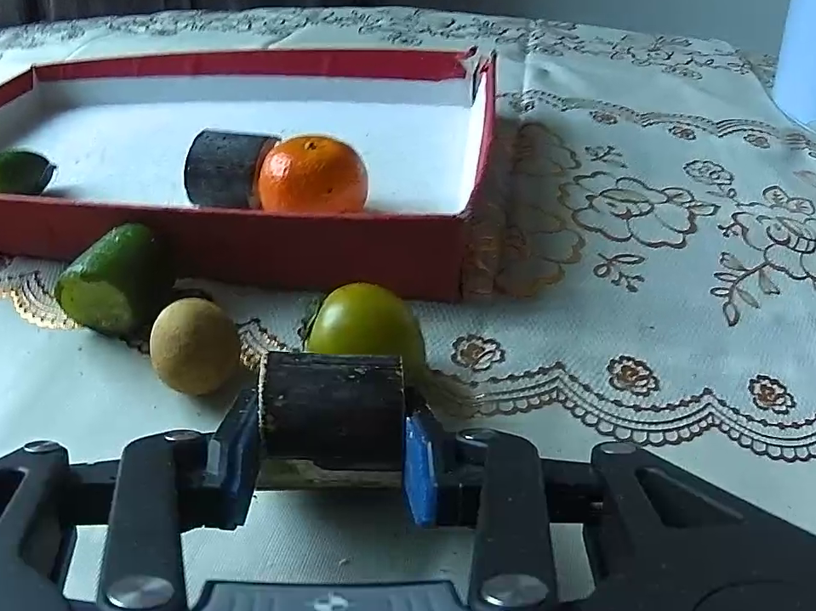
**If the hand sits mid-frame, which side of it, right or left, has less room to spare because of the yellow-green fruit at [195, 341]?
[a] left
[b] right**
[a]

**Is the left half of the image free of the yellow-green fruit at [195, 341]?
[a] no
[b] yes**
[a]

